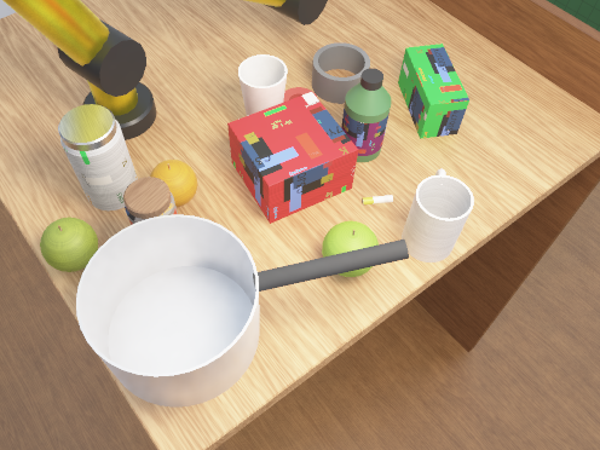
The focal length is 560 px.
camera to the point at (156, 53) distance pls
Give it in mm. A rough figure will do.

1006 millimetres

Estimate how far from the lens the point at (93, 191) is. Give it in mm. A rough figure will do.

768 millimetres

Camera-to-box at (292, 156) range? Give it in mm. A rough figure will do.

763 millimetres

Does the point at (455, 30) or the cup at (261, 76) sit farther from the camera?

the point at (455, 30)

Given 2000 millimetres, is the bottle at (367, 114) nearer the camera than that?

yep

